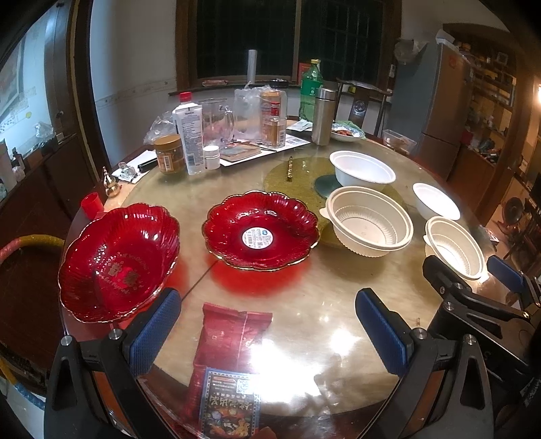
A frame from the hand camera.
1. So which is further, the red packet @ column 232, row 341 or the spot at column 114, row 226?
The spot at column 114, row 226
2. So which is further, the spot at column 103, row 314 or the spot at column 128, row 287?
The spot at column 128, row 287
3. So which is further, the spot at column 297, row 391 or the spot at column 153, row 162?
The spot at column 153, row 162
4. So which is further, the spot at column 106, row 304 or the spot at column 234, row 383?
The spot at column 106, row 304
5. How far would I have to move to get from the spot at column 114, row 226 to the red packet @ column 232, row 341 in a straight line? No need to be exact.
25cm
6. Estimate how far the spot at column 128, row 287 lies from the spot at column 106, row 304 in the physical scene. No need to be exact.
4cm
